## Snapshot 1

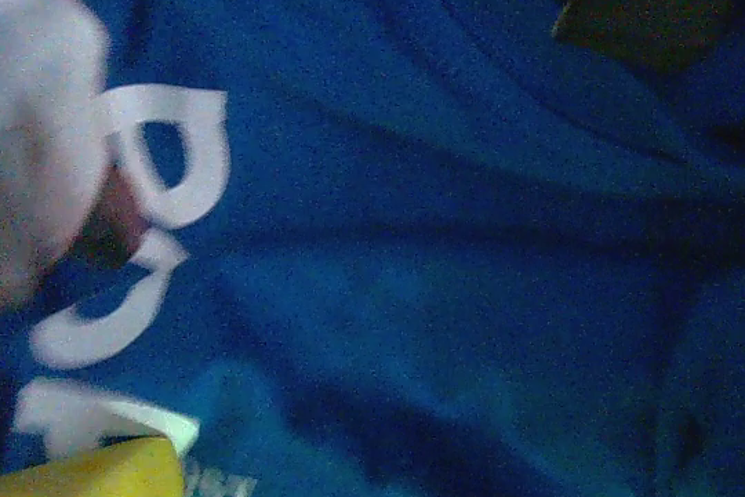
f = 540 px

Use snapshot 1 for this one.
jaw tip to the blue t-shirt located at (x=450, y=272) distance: 0.034 meters.
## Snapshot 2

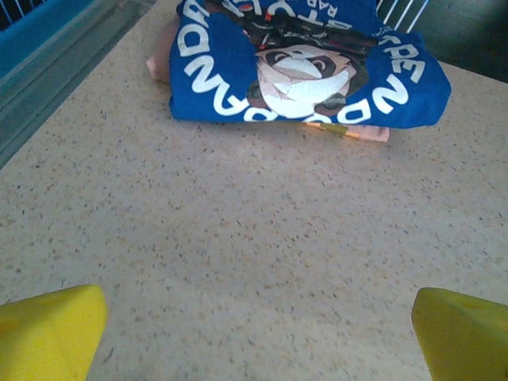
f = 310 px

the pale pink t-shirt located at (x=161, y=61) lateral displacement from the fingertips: Left: 0.091 meters.
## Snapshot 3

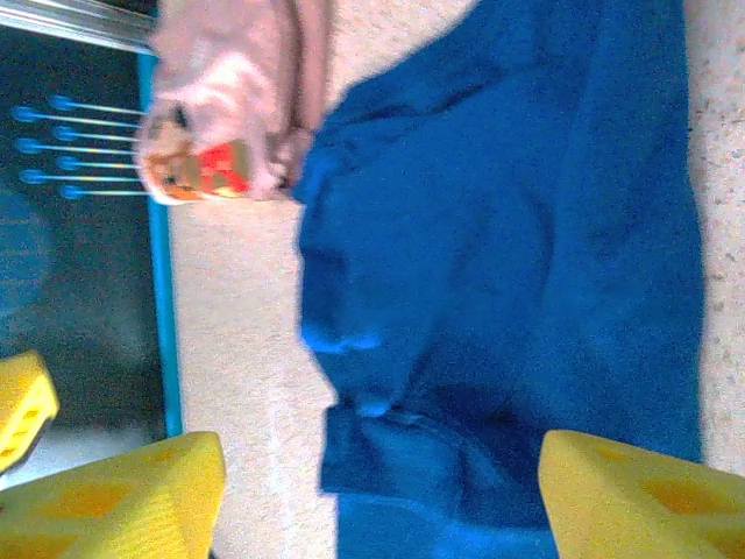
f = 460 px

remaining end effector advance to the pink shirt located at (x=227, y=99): 0.312 meters.
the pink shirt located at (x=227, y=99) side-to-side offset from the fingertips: Left: 0.117 meters.
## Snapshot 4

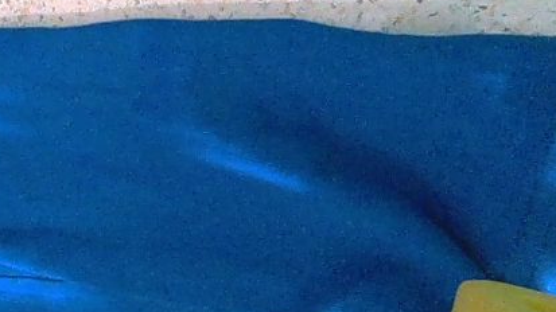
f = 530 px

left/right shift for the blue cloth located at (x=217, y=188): Right: 0.003 meters.
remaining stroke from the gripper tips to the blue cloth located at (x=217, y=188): 0.099 meters.
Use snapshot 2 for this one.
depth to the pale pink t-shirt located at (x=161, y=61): 0.284 meters.
